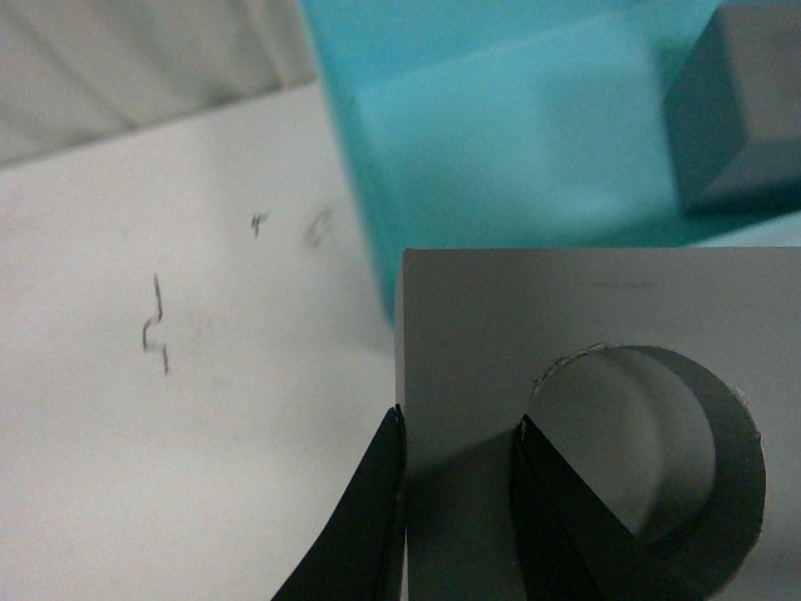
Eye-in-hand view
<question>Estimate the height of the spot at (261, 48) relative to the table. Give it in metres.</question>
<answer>Approximately 0.045 m</answer>
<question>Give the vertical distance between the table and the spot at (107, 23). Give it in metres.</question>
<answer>Approximately 0.096 m</answer>
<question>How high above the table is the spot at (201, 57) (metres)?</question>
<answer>Approximately 0.051 m</answer>
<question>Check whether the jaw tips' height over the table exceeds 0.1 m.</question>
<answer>Yep</answer>
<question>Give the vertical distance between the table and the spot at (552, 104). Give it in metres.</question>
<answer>Approximately 0.000 m</answer>
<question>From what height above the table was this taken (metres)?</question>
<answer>Approximately 0.301 m</answer>
